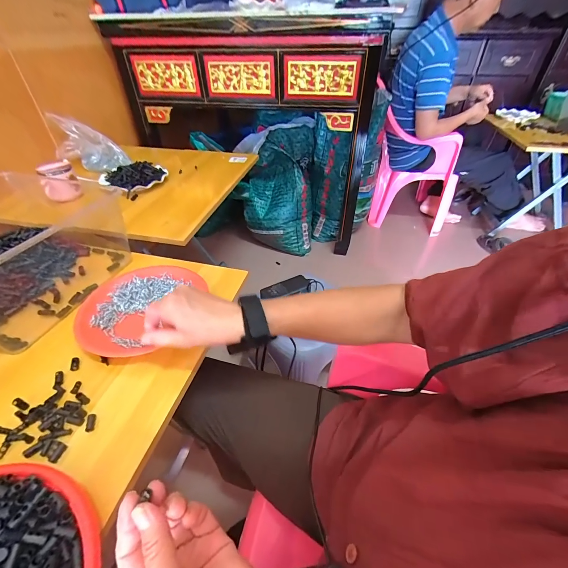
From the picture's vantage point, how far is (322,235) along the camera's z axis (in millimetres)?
1521

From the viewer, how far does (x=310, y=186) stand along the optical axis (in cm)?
138.4

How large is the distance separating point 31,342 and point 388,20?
1.150 m

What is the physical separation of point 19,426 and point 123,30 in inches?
47.80

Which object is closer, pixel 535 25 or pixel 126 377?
pixel 126 377

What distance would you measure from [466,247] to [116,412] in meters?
1.754

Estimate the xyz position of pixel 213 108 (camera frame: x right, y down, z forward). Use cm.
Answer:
(-27.5, -68.5, 112.8)

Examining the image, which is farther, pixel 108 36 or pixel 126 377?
pixel 108 36

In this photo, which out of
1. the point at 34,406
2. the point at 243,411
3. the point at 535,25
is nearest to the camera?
the point at 34,406

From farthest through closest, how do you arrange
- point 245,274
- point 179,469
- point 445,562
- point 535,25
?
point 535,25
point 179,469
point 245,274
point 445,562

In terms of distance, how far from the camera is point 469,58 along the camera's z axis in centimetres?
158.2

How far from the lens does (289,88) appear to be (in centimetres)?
101.8

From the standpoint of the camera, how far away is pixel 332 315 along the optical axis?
349mm

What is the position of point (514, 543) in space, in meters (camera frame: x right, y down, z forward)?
(0.142, 0.160, 0.178)

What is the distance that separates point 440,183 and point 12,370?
6.315ft

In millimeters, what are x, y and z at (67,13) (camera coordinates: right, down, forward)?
(-686, -858, 917)

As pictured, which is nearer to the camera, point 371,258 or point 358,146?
point 358,146

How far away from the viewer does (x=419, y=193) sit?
181.2 centimetres

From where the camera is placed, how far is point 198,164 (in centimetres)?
116.1

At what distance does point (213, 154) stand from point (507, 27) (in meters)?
1.632

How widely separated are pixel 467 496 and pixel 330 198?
137.4 cm

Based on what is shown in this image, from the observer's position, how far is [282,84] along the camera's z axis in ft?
3.350

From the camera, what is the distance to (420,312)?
12.16 inches
